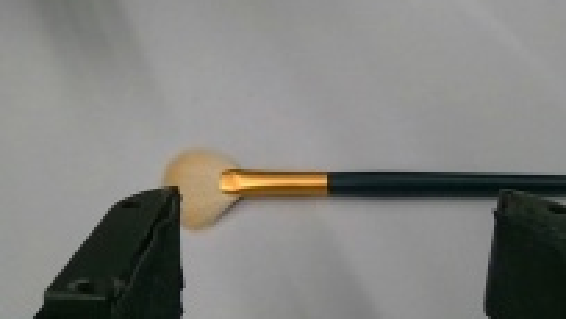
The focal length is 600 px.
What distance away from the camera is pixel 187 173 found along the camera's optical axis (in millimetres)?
201

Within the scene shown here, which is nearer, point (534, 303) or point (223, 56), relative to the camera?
point (534, 303)

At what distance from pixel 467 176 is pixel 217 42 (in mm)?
112

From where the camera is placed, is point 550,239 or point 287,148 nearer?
point 550,239

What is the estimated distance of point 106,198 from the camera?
209 millimetres

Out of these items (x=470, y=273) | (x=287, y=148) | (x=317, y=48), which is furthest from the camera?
(x=317, y=48)

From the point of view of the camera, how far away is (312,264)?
0.186 meters

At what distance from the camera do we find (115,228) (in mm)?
86

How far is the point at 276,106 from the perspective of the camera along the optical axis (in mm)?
223

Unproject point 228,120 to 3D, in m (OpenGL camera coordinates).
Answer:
(-0.020, 0.014, -0.221)

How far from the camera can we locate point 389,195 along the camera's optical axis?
196 millimetres

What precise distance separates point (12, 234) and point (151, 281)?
0.145 m

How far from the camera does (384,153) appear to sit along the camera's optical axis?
0.674ft

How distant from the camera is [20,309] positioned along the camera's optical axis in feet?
0.620

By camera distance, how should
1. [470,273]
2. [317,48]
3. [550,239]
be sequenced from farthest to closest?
[317,48]
[470,273]
[550,239]

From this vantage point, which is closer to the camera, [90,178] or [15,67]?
[90,178]

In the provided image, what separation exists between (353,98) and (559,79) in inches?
2.85

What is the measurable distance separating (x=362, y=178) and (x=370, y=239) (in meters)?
0.020

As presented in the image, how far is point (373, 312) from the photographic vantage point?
0.576ft

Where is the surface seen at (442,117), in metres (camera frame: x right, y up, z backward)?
(0.055, 0.014, -0.211)

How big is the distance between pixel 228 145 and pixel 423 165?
6.8cm

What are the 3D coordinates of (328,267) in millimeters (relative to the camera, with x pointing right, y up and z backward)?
(14, -33, -185)
